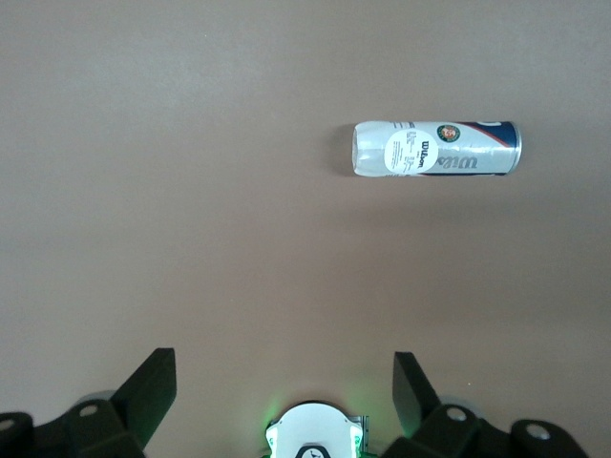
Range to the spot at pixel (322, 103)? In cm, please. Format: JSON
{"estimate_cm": 52.7}
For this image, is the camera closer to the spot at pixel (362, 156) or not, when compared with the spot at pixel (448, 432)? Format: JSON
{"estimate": false}
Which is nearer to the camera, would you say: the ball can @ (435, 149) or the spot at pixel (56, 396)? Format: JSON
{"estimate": "ball can @ (435, 149)"}
